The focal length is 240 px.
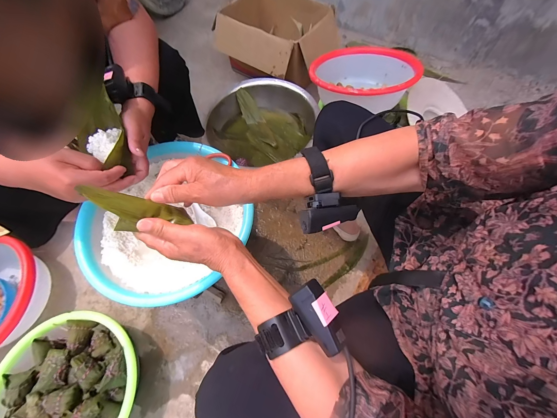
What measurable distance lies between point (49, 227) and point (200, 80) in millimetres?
915

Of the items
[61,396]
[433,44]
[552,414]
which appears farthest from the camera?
[433,44]

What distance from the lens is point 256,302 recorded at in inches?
10.50

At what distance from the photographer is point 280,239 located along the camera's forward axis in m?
0.847

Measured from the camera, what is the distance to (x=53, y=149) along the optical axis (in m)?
0.475

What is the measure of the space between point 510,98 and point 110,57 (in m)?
1.361

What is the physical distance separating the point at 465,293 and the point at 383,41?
1307 mm

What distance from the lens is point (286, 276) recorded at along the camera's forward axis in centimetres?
78.9

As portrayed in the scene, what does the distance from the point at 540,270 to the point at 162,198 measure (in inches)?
14.04

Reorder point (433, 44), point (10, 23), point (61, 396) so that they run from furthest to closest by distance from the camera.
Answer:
point (433, 44)
point (61, 396)
point (10, 23)

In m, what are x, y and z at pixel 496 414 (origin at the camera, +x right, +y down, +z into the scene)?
(0.161, 0.151, 0.175)

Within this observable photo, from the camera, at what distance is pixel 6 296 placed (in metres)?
0.726

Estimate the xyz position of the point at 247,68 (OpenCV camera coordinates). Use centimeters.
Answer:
(-14.8, -66.7, 112.5)

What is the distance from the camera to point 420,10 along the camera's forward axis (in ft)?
3.163

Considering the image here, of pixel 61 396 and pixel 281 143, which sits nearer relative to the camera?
pixel 61 396

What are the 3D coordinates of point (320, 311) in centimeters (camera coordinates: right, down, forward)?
(4.2, 10.1, 23.5)

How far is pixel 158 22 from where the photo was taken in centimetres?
136.5

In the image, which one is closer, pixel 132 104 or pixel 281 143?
pixel 132 104

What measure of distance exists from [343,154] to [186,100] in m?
0.571

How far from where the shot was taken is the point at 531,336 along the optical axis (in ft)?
0.549

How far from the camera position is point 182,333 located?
2.429ft

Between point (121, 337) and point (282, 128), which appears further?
point (282, 128)

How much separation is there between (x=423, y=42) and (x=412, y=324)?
1.234 meters
